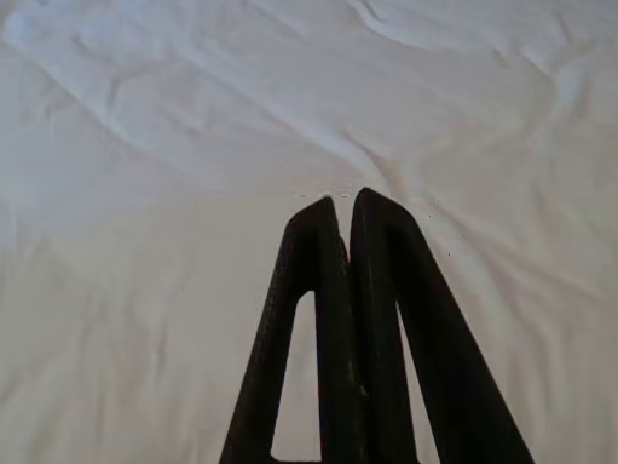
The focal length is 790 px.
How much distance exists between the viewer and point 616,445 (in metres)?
0.415

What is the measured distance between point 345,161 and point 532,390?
223 millimetres

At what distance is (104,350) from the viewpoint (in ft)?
1.480

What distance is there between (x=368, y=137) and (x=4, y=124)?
11.21 inches

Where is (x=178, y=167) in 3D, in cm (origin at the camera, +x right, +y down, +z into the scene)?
(-9.7, -4.7, 57.5)

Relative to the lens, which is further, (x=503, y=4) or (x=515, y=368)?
(x=503, y=4)

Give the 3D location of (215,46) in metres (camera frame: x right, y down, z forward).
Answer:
(-0.084, -0.164, 0.700)

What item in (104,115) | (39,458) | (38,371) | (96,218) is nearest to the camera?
(39,458)

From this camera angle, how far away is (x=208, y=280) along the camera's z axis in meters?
0.492

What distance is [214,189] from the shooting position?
1.826ft

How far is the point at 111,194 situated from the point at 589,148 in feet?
1.157

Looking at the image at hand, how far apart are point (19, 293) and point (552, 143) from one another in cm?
39.5

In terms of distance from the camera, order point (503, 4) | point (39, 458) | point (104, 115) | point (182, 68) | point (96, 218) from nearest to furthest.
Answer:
point (39, 458), point (96, 218), point (104, 115), point (182, 68), point (503, 4)

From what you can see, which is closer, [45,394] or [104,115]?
[45,394]

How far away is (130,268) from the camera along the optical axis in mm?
498

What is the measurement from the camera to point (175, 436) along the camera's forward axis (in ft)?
1.370

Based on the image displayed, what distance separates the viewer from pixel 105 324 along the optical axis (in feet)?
1.524

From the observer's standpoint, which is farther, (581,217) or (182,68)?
(182,68)

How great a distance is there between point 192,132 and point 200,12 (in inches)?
7.58

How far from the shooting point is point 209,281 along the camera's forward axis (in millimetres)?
491

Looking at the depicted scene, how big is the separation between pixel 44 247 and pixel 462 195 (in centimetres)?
28.6

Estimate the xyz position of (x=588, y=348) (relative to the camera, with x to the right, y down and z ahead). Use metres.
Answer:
(0.160, 0.067, 0.456)

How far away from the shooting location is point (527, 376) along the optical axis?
17.39 inches
